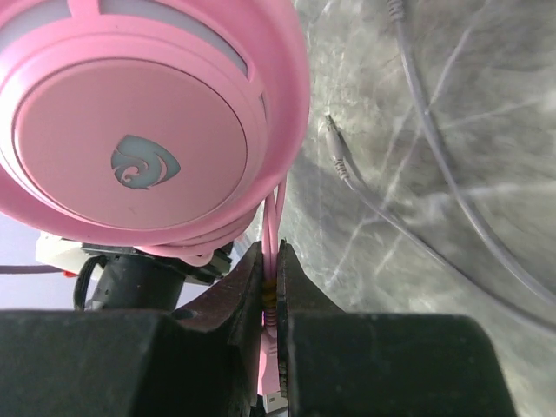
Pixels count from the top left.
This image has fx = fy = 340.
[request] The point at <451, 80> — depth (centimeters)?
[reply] 13 centimeters
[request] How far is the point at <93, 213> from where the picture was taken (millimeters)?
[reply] 95 millimeters
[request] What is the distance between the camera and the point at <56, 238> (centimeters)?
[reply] 27 centimeters
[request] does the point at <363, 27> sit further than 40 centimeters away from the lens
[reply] No
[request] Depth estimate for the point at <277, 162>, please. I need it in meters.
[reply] 0.11 meters
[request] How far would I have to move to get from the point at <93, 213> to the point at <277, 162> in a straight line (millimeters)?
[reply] 55 millimeters
